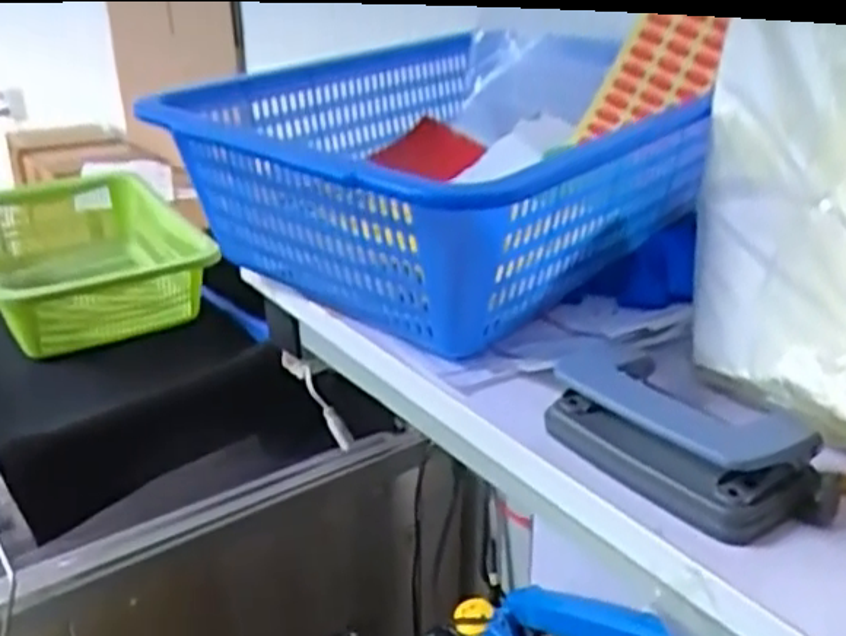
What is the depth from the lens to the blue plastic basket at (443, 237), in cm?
48.5
